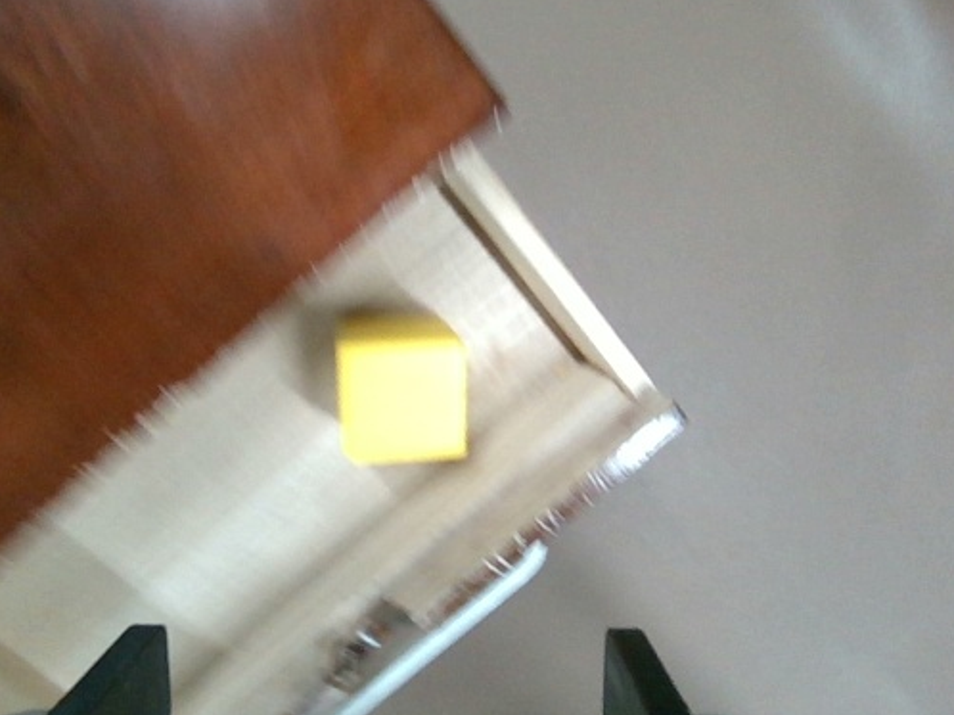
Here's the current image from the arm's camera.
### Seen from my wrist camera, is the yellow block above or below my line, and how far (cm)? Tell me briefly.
Nudge it 5.9 cm up.

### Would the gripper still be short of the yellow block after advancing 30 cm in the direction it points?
no

